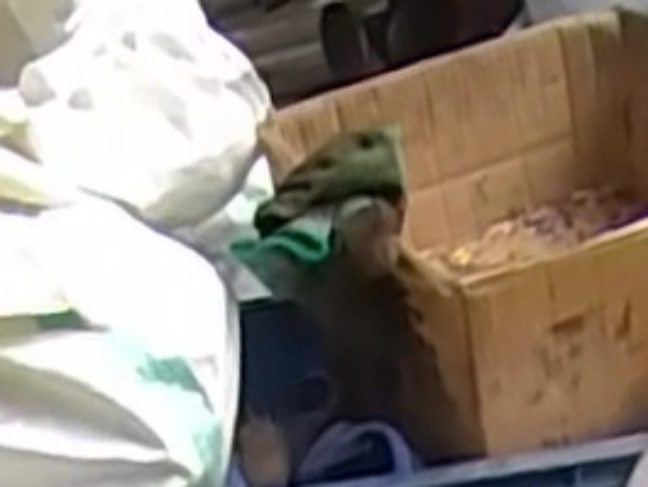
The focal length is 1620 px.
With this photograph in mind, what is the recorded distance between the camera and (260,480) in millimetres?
935

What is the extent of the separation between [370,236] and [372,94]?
0.193 meters

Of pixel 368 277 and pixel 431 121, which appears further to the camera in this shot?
pixel 431 121

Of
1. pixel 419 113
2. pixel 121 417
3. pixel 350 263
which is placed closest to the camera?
pixel 121 417

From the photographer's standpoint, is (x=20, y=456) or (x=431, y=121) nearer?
(x=20, y=456)

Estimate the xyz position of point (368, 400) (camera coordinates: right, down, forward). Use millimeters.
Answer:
(27, 93, 977)

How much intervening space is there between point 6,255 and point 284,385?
0.233m

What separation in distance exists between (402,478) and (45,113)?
0.297 meters

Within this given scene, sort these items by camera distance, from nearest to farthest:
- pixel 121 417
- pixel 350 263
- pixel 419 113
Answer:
pixel 121 417, pixel 350 263, pixel 419 113

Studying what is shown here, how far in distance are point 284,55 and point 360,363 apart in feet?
2.086

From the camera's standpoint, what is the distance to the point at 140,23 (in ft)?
3.399

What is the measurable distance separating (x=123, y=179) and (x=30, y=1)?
181 mm

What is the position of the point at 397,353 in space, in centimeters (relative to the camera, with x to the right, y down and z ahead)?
(4.3, 6.5, 95.9)

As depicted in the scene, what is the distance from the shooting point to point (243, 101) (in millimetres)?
1054

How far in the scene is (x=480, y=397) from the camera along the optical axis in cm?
89.2

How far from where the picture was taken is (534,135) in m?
1.147

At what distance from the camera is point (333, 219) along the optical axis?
0.943m

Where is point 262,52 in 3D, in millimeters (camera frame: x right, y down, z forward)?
(-59, -184, 1556)

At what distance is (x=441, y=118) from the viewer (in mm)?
1110

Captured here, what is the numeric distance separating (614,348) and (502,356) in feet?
0.234

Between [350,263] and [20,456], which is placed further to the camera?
[350,263]

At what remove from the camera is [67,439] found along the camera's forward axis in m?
0.867

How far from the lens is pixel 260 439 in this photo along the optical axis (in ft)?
3.137
